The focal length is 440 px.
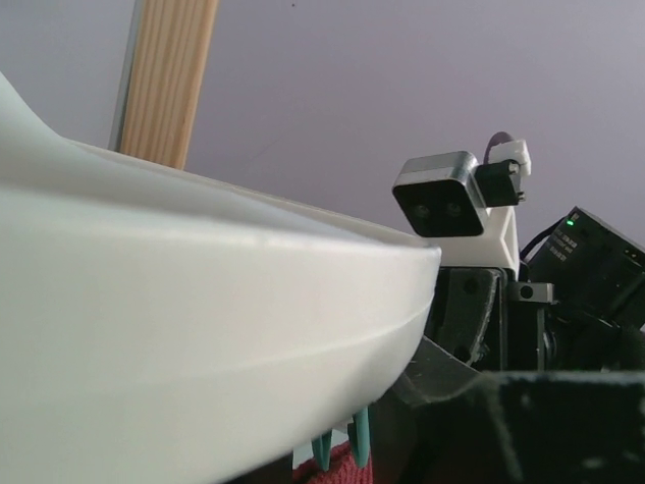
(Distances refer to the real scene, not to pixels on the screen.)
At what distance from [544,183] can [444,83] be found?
19.3cm

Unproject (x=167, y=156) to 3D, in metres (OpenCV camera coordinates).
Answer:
(-0.119, -0.066, 0.339)

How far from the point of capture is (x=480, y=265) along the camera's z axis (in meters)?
0.221

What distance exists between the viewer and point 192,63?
12.35 inches

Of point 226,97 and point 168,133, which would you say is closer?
point 168,133

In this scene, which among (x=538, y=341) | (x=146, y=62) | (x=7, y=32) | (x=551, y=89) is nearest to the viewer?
(x=538, y=341)

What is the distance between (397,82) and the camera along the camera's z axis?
0.587 m

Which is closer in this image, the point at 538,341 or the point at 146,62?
the point at 538,341

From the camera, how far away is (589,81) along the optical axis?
0.539 metres

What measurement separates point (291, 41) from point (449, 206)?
1.542 ft

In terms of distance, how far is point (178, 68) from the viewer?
0.315m

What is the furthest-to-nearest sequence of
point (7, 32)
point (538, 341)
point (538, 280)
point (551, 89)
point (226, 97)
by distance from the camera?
point (226, 97), point (551, 89), point (7, 32), point (538, 280), point (538, 341)

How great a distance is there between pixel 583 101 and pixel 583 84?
0.021 metres

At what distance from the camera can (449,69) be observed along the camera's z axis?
569mm

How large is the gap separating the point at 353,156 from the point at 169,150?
13.33 inches

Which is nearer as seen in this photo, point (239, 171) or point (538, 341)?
point (538, 341)

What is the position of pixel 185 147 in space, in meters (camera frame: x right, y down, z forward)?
(-0.106, -0.074, 0.343)

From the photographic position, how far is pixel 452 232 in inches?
9.03

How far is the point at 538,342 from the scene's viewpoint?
0.205 m

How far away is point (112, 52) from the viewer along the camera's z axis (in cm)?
61.2

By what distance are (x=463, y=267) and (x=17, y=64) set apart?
0.556 m

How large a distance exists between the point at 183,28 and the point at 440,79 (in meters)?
0.377

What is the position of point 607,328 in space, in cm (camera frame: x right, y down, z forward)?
(17.0, 5.2, 25.2)
